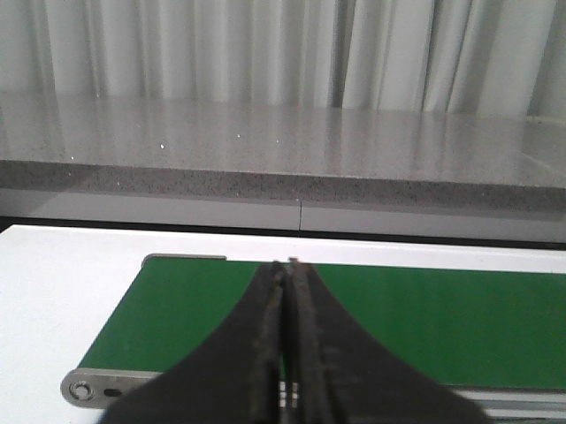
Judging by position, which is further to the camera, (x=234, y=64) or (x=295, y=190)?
(x=234, y=64)

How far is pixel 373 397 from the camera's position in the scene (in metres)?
0.062

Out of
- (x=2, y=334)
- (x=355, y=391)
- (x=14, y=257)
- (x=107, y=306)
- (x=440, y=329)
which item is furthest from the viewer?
(x=14, y=257)

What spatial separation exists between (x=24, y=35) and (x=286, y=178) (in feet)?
2.801

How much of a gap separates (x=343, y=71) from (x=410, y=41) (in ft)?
0.555

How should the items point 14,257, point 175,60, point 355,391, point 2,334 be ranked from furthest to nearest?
point 175,60, point 14,257, point 2,334, point 355,391

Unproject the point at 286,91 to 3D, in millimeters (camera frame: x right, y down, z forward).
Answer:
(6, -258, 1106)

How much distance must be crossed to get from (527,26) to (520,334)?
0.928 m

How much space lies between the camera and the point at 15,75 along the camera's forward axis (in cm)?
108.7

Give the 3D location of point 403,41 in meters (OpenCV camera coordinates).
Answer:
(0.282, -0.354, 1.025)

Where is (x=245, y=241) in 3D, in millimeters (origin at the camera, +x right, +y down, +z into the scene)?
(-55, 70, 616)

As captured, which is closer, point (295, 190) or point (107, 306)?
point (107, 306)

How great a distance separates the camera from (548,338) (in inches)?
12.84

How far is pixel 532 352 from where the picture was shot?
1.022 feet

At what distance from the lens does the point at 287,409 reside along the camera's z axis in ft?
0.328

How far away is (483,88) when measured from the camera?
1073 mm

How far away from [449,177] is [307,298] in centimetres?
55.8

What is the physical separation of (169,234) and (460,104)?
0.829 m

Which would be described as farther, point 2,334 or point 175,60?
point 175,60

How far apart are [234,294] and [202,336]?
5.8 centimetres

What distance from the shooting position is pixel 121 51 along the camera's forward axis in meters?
1.047

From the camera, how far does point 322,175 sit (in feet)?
1.952

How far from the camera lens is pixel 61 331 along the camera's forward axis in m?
0.422
